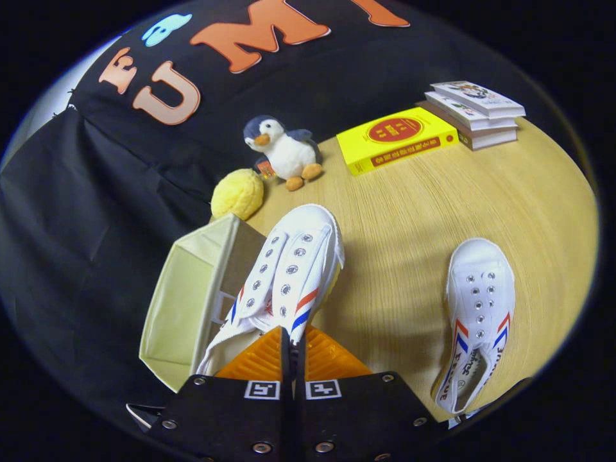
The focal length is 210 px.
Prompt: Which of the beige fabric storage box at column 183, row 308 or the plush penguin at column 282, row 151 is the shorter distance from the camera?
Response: the beige fabric storage box

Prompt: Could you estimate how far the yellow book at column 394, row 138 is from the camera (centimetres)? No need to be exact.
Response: about 38cm

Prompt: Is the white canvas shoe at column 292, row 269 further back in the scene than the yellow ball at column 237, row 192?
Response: no

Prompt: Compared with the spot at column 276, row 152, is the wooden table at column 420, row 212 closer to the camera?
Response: yes

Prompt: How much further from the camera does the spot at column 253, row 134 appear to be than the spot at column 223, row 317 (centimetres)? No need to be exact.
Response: about 24cm

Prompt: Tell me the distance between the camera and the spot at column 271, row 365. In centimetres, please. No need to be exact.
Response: about 8cm

